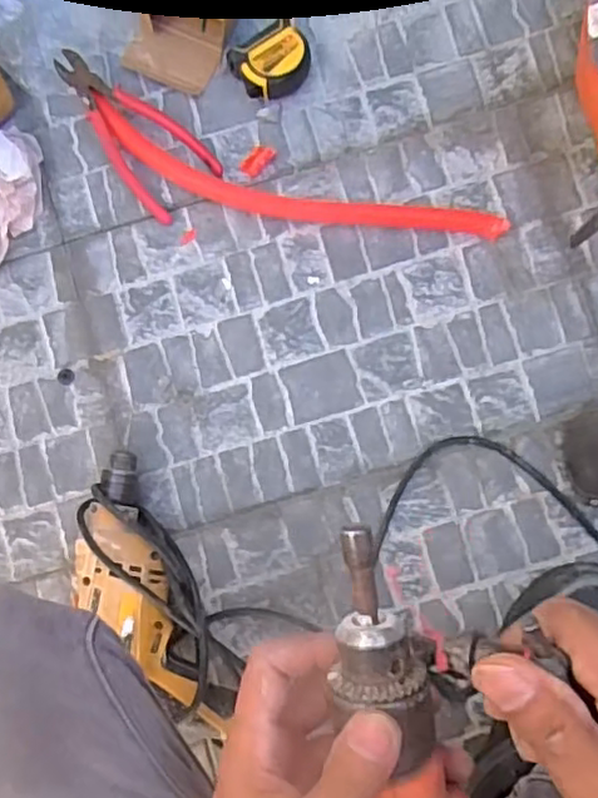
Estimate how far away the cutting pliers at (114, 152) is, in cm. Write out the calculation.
Opposite edges: (63, 49), (170, 223)
Physical span across the line of sight ~ 19.6 cm
Apparent span = sqrt((170 - 63)**2 + (223 - 49)**2) = 204 px
Focal length ~ 730 px
Depth = focal length * physical span / apparent span = 730 * 19.6 / 204 = 70.1 cm
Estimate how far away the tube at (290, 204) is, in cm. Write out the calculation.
Opposite edges: (94, 105), (509, 230)
Physical span across the line of sight ~ 41.0 cm
Apparent span = sqrt((509 - 94)**2 + (230 - 105)**2) = 433 px
Depth = focal length * physical span / apparent span = 730 * 41.0 / 433 = 69.1 cm
